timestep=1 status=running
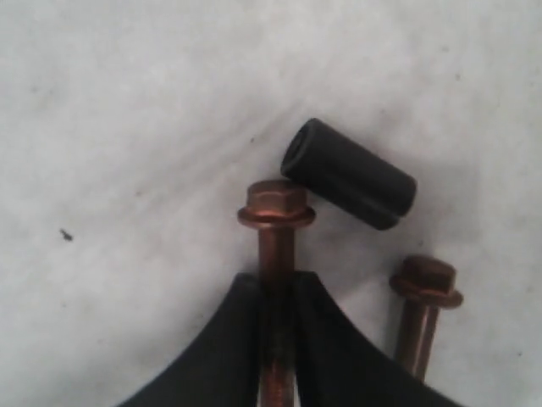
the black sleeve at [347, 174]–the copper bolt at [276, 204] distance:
2.1cm
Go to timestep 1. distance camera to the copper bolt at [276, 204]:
11.0cm
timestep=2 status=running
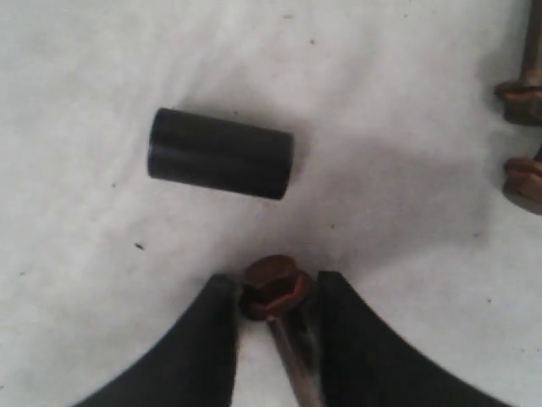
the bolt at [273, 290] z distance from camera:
11.2cm
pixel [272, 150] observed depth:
10.2cm
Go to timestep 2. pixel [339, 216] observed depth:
12.2cm
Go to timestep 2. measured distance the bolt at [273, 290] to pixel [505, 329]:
7.9cm
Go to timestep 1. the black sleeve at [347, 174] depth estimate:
11.4cm
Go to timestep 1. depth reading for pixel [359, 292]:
14.1cm
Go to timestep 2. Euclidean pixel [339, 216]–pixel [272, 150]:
3.3cm
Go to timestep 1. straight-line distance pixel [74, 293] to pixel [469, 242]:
13.2cm
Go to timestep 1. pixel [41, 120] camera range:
12.1cm
